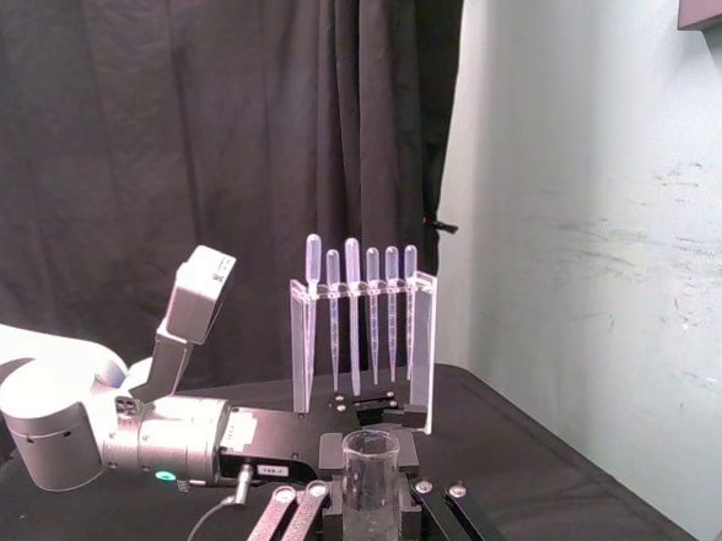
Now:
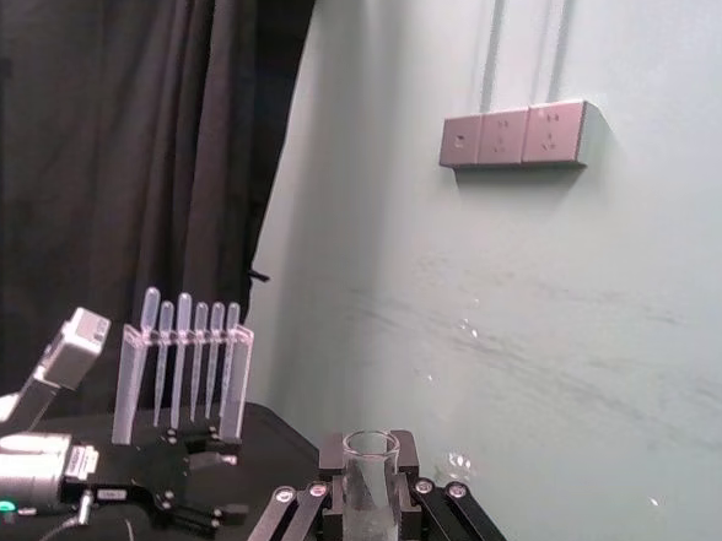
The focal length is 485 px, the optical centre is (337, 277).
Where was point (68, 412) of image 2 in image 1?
[274, 378]
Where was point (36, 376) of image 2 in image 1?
[159, 330]
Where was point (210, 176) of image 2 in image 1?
[376, 116]
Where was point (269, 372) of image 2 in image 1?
[468, 332]
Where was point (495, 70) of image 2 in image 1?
out of view
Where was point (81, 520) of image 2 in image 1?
[238, 499]
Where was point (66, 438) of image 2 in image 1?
[220, 404]
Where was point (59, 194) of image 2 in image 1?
[240, 169]
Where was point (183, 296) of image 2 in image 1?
[349, 241]
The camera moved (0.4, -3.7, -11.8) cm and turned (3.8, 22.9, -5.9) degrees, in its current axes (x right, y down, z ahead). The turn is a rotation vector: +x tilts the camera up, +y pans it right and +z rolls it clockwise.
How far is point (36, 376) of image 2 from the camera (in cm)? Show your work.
Same point in image 1: (159, 330)
Lens distortion: small
Without the rotation = (159, 330) rotated by (-3.8, -22.9, 5.9) degrees = (-128, 347)
Disparity in x = -128 - 36 = -164 px
Pixels from centre = -128 - 337 = -465 px
Depth = (focal length * move right - pixels from centre * move ahead) / disparity = (485 * 0.4 - (-465) * (-11.8)) / (-164) = (194 - 5487) / (-164) = -5293 / (-164) = 32.3 cm
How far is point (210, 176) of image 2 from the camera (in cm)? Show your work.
Same point in image 1: (376, 116)
Lens distortion: small
Without the rotation = (376, 116) rotated by (-3.8, -22.9, 5.9) degrees = (194, 140)
Disparity in y = 140 - 176 = -36 px
Pixels from centre = 140 - 277 = -137 px
Depth = (focal length * move down - pixels from centre * move ahead) / disparity = (485 * (-3.7) - (-137) * (-11.8)) / (-36) = (-1794.5 - 1616.6) / (-36) = -3411.1 / (-36) = 94.8 cm
